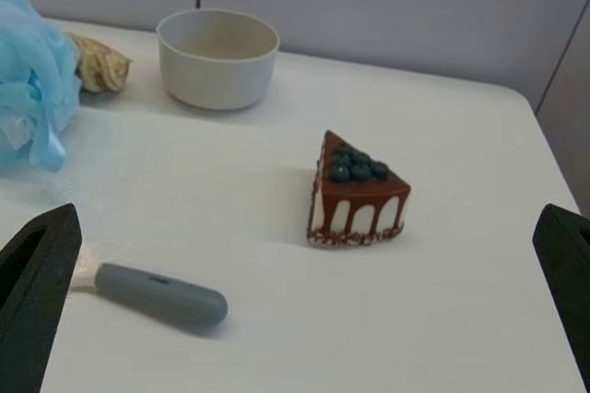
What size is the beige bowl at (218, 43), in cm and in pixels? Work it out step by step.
Actual size ~ 10.5 cm
Edges: (159, 59), (274, 59)
Size in the image = 274 - 159 = 115 px
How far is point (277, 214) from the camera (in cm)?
47.9
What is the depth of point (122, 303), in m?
0.39
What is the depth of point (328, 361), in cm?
37.4
